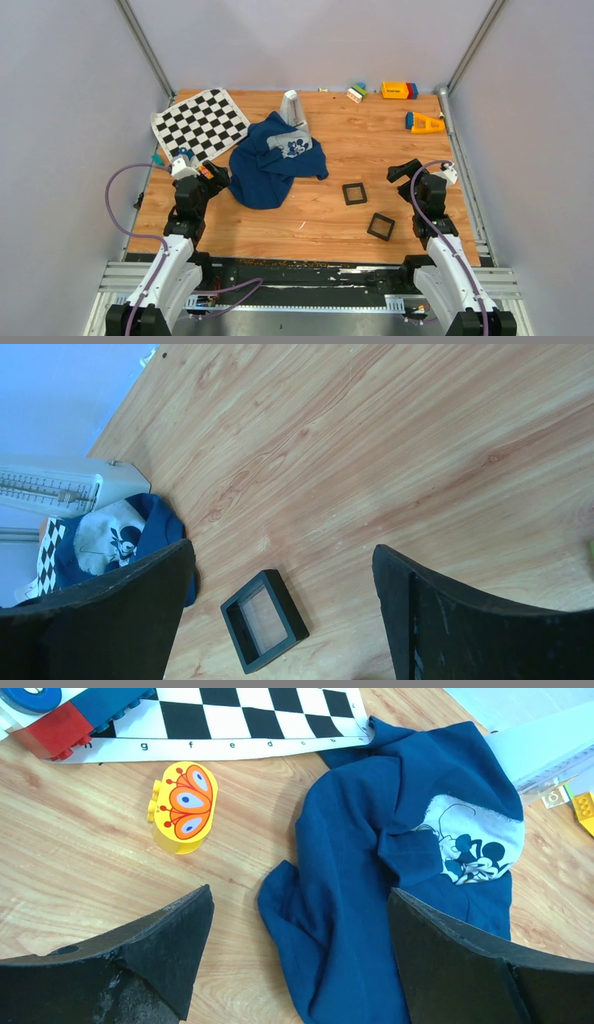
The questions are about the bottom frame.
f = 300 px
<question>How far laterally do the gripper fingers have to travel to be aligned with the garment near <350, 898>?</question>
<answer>Right by 4.6 cm</answer>
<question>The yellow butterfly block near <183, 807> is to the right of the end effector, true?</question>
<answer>Nope</answer>
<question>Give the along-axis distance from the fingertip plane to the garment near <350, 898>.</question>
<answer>6.8 cm</answer>
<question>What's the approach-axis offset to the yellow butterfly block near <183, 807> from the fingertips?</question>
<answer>8.1 cm</answer>
